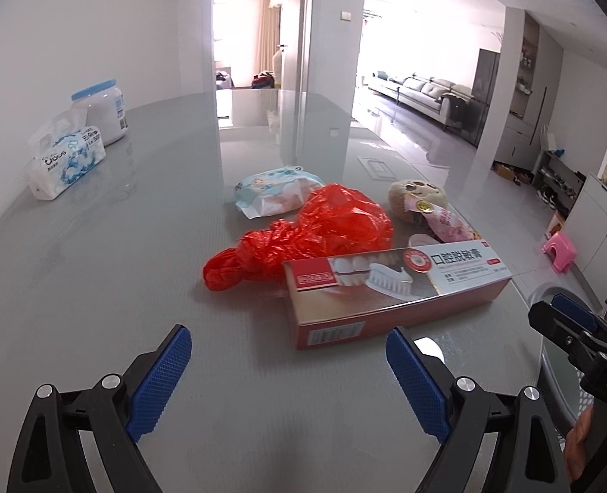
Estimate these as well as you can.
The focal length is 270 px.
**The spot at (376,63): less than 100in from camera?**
No.

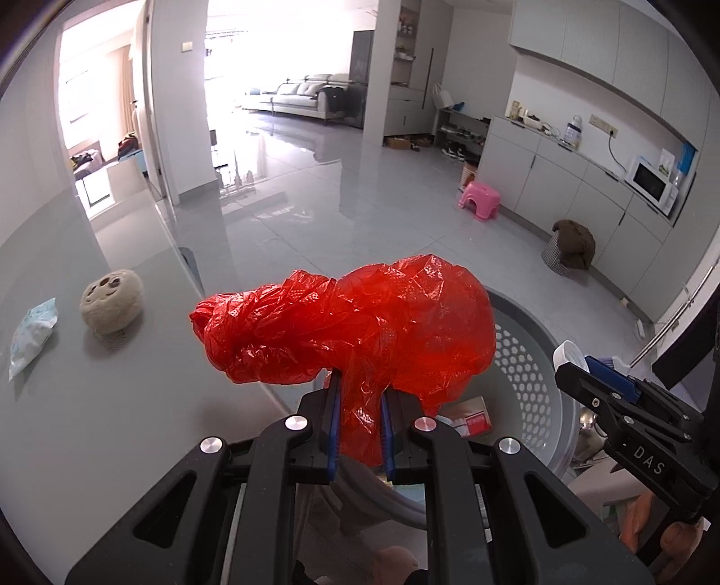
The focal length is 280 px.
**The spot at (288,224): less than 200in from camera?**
Yes.

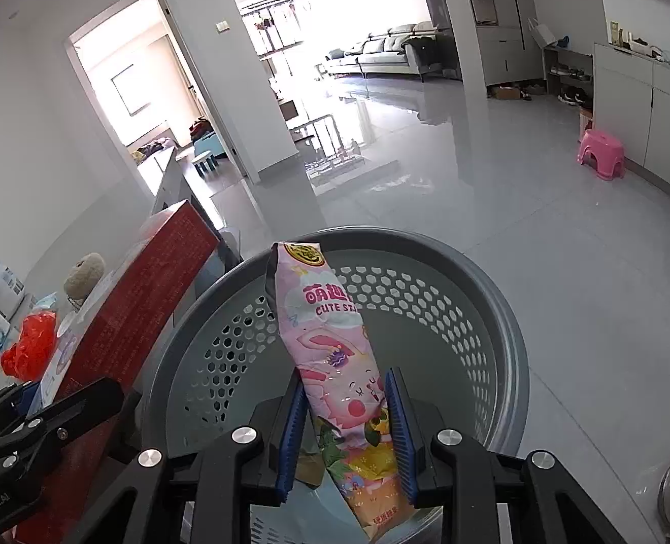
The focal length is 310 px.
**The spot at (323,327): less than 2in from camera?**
No.

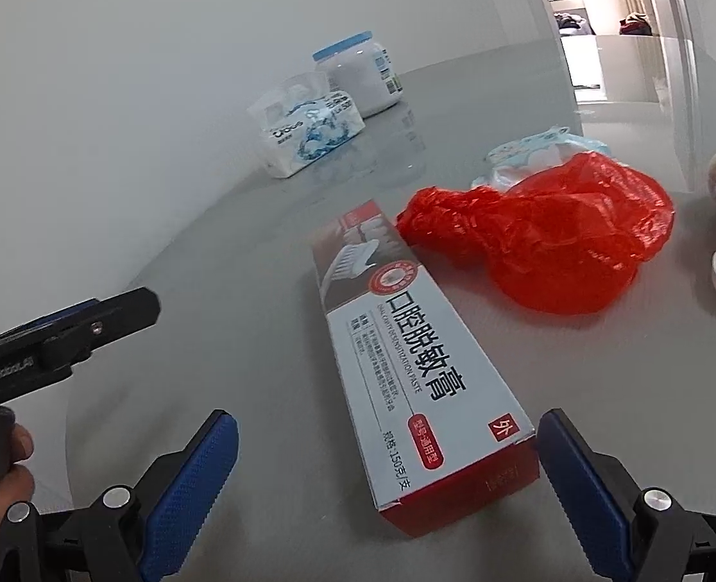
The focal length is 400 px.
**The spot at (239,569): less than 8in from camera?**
Yes.

